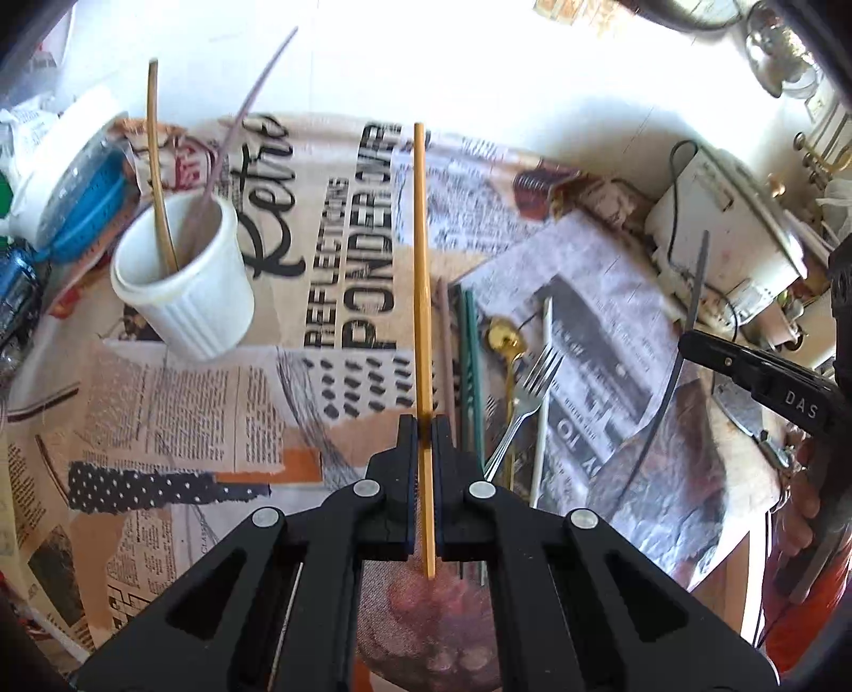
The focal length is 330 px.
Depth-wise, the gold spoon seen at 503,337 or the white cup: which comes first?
the white cup
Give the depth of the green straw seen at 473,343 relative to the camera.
10.1 inches
